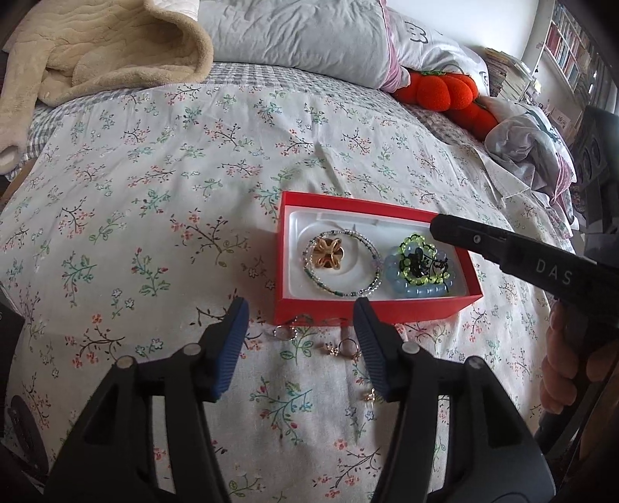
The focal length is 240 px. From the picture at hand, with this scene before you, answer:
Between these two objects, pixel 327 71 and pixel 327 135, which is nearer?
pixel 327 135

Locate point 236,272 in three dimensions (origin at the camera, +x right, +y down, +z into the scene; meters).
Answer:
(-0.051, 0.023, 0.190)

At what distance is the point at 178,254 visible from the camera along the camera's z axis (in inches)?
7.42

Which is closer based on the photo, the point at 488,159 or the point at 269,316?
the point at 269,316

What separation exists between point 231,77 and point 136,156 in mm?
254

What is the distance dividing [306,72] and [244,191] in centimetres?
55.5

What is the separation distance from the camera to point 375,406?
150 millimetres

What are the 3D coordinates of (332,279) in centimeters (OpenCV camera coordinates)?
(2.5, 2.6, 17.3)

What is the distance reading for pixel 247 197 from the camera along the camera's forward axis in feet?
0.79

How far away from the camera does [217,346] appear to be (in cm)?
7.6

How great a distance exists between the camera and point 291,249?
0.18 m

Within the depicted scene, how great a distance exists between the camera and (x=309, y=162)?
32.2 centimetres

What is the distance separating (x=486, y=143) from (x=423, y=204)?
0.55m

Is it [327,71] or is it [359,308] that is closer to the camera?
[359,308]

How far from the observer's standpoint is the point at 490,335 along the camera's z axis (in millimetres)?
201

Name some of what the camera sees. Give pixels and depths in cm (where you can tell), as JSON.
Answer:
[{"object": "floral bedspread", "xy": [162, 185], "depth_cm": 22.8}, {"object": "red box", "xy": [371, 307]}, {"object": "green bead bracelet", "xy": [423, 257]}]

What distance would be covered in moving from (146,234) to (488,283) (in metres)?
0.41

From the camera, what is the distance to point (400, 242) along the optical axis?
0.20m
